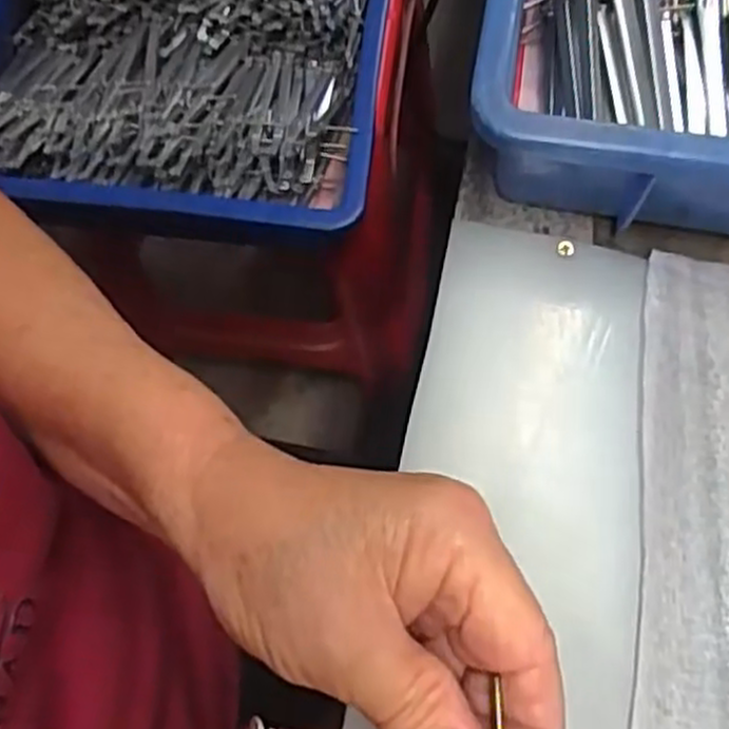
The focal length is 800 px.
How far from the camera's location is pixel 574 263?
1.109 feet

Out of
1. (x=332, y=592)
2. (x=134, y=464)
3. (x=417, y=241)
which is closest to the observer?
(x=332, y=592)

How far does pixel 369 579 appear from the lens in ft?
0.662

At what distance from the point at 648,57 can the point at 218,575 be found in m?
0.294

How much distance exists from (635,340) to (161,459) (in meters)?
0.196

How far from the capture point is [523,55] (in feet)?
1.270

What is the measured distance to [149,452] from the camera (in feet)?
0.755

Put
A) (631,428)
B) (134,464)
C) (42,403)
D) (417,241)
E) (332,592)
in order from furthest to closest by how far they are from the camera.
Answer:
(417,241)
(631,428)
(42,403)
(134,464)
(332,592)

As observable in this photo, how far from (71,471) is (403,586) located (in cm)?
11.8

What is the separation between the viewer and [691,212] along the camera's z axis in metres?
0.328

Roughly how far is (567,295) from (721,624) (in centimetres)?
13.0

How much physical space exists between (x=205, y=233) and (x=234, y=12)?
0.234 m

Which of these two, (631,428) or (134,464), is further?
(631,428)

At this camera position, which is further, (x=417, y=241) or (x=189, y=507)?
(x=417, y=241)

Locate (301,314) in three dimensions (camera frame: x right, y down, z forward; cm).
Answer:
(-6.0, -5.1, 76.8)

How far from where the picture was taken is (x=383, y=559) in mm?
203

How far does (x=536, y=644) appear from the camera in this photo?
20.9 centimetres

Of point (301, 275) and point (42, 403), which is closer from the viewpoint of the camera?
point (42, 403)

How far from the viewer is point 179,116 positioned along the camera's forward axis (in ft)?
1.646

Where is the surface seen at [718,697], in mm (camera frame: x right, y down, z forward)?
(121, 111, 295)

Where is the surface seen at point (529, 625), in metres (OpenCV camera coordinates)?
(0.040, 0.062, 0.209)

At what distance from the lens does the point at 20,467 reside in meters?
0.256

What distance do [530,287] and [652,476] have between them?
0.086 m
